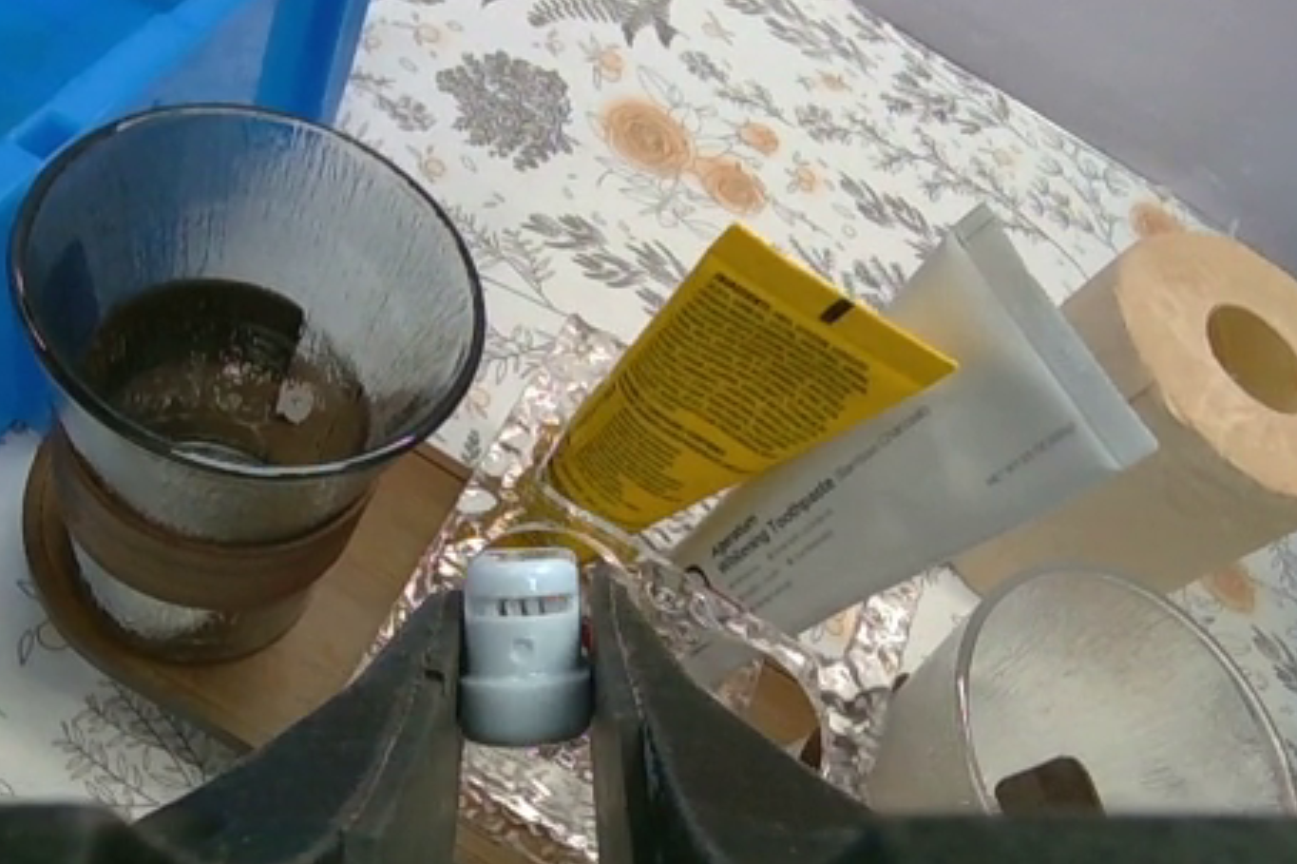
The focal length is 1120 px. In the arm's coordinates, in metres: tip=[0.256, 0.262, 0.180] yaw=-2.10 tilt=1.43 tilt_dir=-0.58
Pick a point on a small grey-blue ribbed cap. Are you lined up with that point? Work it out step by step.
Small grey-blue ribbed cap: at (531, 640)
Spot straight below the gripper: (526, 621)
Error right in the image ≈ -0.005 m
Error up in the image ≈ -0.011 m
Image right, in the arm's axes = (cos(yaw), sin(yaw)) = (cos(-2.10), sin(-2.10)) = (-0.505, -0.863)
Image up, in the arm's axes = (-sin(yaw), cos(yaw)) = (0.863, -0.505)
Move = error right · image right + error up · image up = -0.005 · (-0.505, -0.863) + (-0.011) · (0.863, -0.505) = (-0.007, 0.010) m
Target = tip + move = (0.256, 0.262) + (-0.007, 0.010) = (0.249, 0.272) m
Distance to move = √((-0.007)² + 0.010²) = 0.012 m
Lined up (within 0.02 m)? 0.012 < 0.02, so yes
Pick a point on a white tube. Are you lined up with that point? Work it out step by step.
White tube: at (962, 449)
Spot straight below the gripper: (526, 621)
Error right in the image ≈ 0.079 m
Error up in the image ≈ 0.044 m
Image right, in the arm's axes = (cos(yaw), sin(yaw)) = (cos(-2.10), sin(-2.10)) = (-0.505, -0.863)
Image up, in the arm's axes = (-sin(yaw), cos(yaw)) = (0.863, -0.505)
Move = error right · image right + error up · image up = 0.079 · (-0.505, -0.863) + 0.044 · (0.863, -0.505) = (-0.002, -0.090) m
Target = tip + move = (0.256, 0.262) + (-0.002, -0.090) = (0.254, 0.172) m
Distance to move = √((-0.002)² + (-0.090)²) = 0.090 m
Lined up (within 0.02 m)? 0.090 ≥ 0.02, so no
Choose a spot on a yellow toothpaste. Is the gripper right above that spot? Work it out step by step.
Yellow toothpaste: at (745, 380)
Spot straight below the gripper: (526, 621)
Error right in the image ≈ 0.043 m
Error up in the image ≈ 0.057 m
Image right, in the arm's axes = (cos(yaw), sin(yaw)) = (cos(-2.10), sin(-2.10)) = (-0.505, -0.863)
Image up, in the arm's axes = (-sin(yaw), cos(yaw)) = (0.863, -0.505)
Move = error right · image right + error up · image up = 0.043 · (-0.505, -0.863) + 0.057 · (0.863, -0.505) = (0.027, -0.066) m
Target = tip + move = (0.256, 0.262) + (0.027, -0.066) = (0.283, 0.196) m
Distance to move = √(0.027² + (-0.066)²) = 0.071 m
Lined up (within 0.02 m)? 0.071 ≥ 0.02, so no
